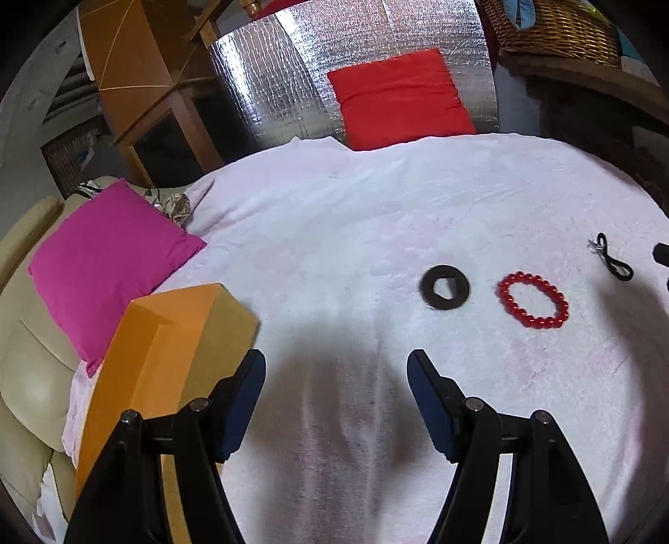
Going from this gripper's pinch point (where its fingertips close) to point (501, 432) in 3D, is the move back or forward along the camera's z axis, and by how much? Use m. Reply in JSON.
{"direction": "back", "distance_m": 0.075}

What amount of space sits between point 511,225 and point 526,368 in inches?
6.89

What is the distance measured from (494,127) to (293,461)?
114.9 cm

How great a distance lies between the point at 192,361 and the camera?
161 millimetres

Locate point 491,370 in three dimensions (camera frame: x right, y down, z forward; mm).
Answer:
(112, 60, 150)

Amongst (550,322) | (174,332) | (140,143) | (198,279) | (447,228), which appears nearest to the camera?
(550,322)

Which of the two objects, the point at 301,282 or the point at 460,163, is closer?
the point at 301,282

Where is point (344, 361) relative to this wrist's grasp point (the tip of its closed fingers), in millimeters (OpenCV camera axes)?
(9, 26, 70)

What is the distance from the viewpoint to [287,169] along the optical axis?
53.9cm

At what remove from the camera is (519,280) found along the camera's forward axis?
0.19m

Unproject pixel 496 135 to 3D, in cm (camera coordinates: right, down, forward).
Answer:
(41.7, -38.8, 47.7)

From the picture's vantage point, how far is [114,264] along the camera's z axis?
0.37 metres

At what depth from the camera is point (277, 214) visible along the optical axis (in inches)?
18.07

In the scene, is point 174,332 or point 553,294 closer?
point 553,294

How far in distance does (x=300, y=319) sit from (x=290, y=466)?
0.14 metres

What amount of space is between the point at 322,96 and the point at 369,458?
1.03 m

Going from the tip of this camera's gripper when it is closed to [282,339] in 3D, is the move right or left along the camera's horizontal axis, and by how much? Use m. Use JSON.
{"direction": "left", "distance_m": 0.049}

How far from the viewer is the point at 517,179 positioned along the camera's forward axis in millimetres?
300

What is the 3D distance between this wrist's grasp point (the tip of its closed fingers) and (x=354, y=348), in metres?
0.08

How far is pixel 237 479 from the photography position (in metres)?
0.15

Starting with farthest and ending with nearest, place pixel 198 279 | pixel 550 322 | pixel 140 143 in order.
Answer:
pixel 140 143, pixel 198 279, pixel 550 322

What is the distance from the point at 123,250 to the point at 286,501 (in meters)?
0.53

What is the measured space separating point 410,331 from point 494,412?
0.13 m

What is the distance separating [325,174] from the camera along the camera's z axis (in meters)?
0.52

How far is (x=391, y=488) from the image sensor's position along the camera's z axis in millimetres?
121

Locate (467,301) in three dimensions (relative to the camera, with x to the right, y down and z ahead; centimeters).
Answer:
(11.3, 1.2, 19.7)

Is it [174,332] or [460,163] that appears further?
[460,163]
